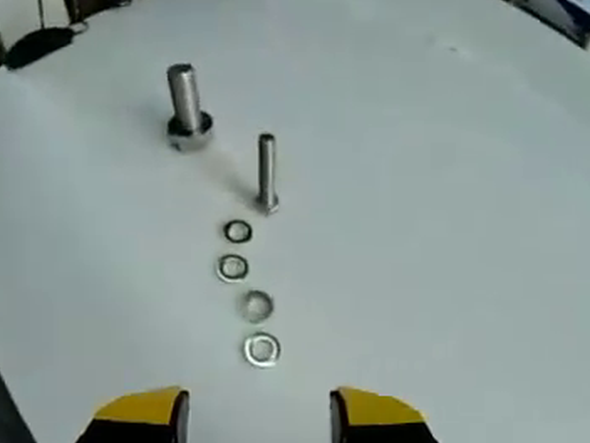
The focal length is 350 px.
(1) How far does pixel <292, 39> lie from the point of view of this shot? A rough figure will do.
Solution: Around 0.38 meters.
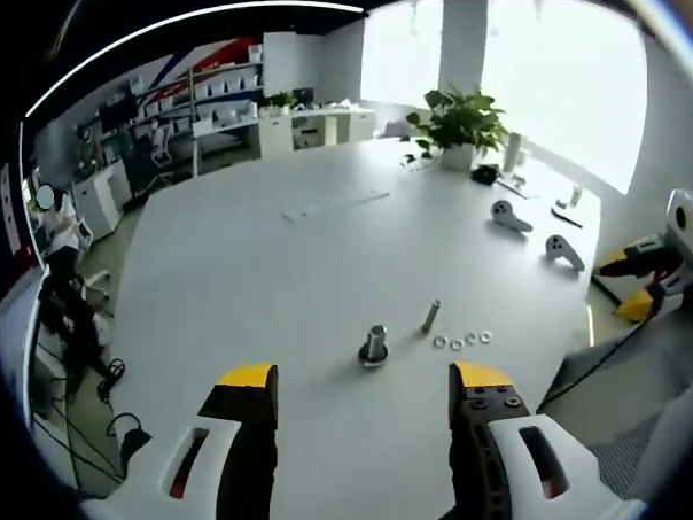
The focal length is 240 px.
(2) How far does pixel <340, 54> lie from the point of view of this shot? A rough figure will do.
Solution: Around 3.43 meters.
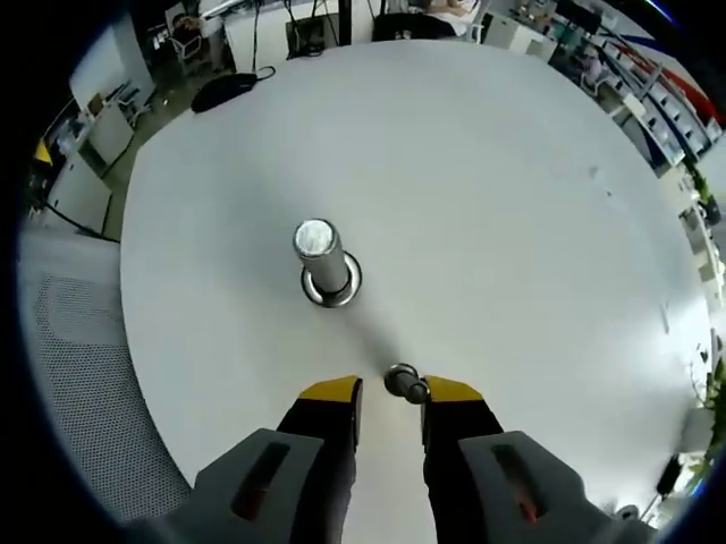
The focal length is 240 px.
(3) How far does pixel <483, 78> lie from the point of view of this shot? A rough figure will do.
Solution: Around 0.28 meters.
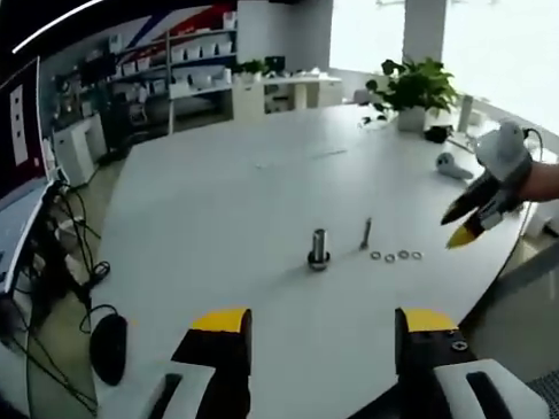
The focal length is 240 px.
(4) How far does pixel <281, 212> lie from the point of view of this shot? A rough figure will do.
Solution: Around 0.49 meters.
